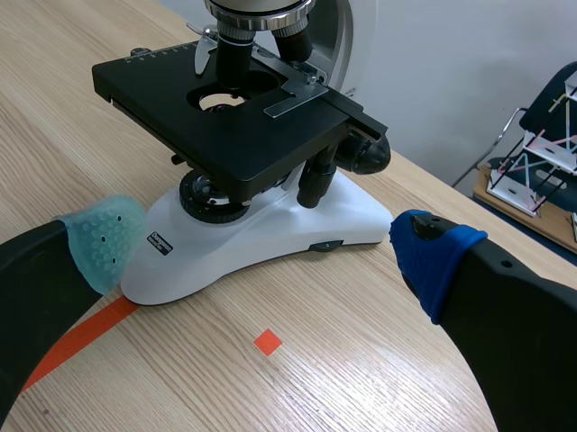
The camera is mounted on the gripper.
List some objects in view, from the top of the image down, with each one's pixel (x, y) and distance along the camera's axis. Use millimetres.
1. white and black microscope: [261, 111]; 235 mm
2. white structure with sticks: [533, 149]; 1086 mm
3. brown wooden board: [555, 223]; 1090 mm
4. red tape strip: [109, 316]; 304 mm
5. small red square: [268, 342]; 325 mm

